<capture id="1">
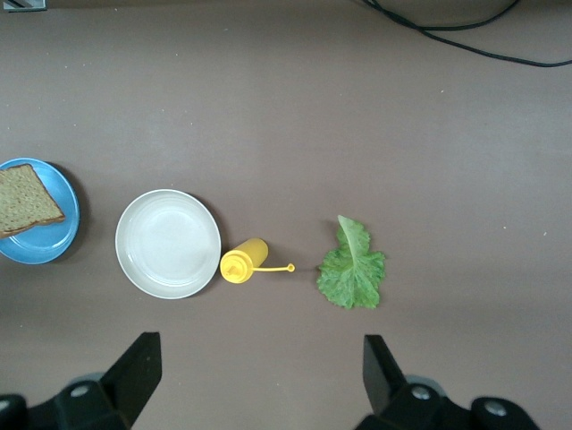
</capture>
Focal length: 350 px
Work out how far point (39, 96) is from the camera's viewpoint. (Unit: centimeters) 64.5 centimeters
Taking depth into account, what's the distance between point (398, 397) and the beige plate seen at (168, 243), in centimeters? 59.1 centimeters
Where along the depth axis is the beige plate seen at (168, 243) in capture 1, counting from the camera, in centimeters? 63.7 centimeters
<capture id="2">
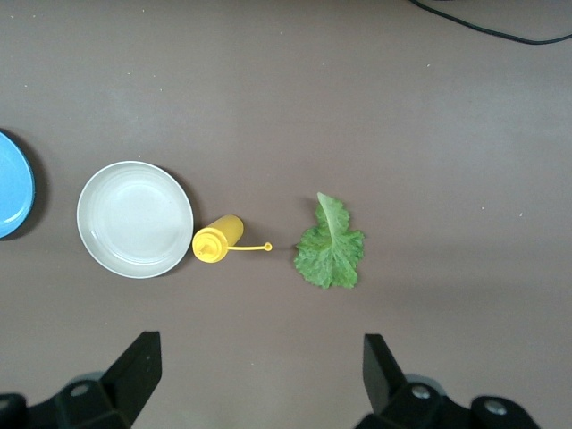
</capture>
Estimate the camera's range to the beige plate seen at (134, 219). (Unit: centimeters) 59.3 centimeters
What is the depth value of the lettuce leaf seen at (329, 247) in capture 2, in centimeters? 57.4 centimeters
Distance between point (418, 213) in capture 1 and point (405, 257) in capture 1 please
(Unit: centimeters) 7.9 centimeters
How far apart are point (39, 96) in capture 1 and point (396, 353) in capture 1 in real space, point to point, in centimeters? 81.2 centimeters
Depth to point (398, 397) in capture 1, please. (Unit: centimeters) 10.4 centimeters
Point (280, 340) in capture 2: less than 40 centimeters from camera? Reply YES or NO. NO
